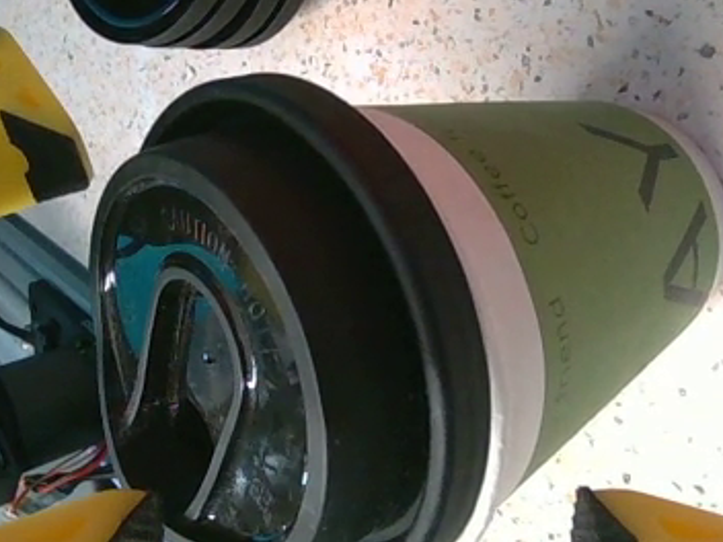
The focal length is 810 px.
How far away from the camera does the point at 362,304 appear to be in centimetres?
10.9

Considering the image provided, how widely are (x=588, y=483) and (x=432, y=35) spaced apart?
14.3 centimetres

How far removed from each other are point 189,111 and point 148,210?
0.059ft

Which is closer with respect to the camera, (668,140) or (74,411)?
(668,140)

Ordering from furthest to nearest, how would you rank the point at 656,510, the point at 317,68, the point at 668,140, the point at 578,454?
1. the point at 317,68
2. the point at 578,454
3. the point at 668,140
4. the point at 656,510

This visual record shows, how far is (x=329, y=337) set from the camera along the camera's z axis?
0.348 feet

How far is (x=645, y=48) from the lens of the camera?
196 mm

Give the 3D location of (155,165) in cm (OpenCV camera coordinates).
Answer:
(-3.2, -1.6, 12.3)

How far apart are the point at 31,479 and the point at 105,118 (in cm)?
21.8

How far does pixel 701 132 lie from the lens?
7.52 inches

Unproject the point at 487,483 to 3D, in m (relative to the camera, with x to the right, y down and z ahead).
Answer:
(0.018, 0.030, 0.118)

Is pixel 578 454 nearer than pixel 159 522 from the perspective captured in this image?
No

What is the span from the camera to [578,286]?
0.13 m

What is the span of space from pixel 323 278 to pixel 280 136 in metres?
0.03

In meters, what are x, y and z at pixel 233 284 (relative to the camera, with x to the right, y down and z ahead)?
(-0.019, 0.002, 0.119)

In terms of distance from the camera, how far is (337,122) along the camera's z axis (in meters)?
0.12

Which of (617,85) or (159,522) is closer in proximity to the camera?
(159,522)

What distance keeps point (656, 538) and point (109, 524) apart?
0.172 ft

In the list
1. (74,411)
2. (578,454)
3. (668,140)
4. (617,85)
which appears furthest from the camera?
(74,411)

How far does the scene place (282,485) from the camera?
12.0 cm

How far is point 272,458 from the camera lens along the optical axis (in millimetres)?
121

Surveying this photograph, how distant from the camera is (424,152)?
0.402 feet

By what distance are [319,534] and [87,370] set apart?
1.278 feet
